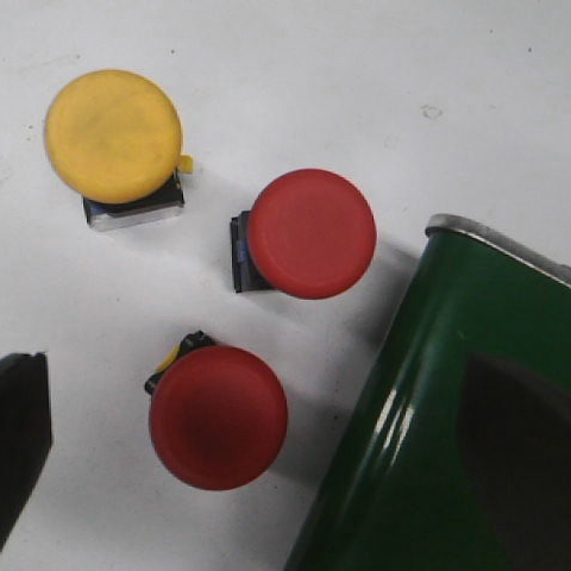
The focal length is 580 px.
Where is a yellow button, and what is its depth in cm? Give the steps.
Pixel: (113, 127)
Opposite edges: (45, 136), (181, 136)
Span in pixels = 181 − 45 = 136 px
Actual span ≈ 3.8 cm
Distance from the camera = focal length × actual span / span in pixels = 580 × 3.8 / 136 = 16.2 cm
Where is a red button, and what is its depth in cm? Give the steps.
Pixel: (312, 232)
Opposite edges: (266, 188), (357, 279)
Span in pixels = √((357 − 266)² + (279 − 188)²) = 129 px
Actual span ≈ 3.8 cm
Distance from the camera = focal length × actual span / span in pixels = 580 × 3.8 / 129 = 17.1 cm
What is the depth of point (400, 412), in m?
0.177
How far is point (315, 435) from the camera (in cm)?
24.0
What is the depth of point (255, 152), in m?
0.248
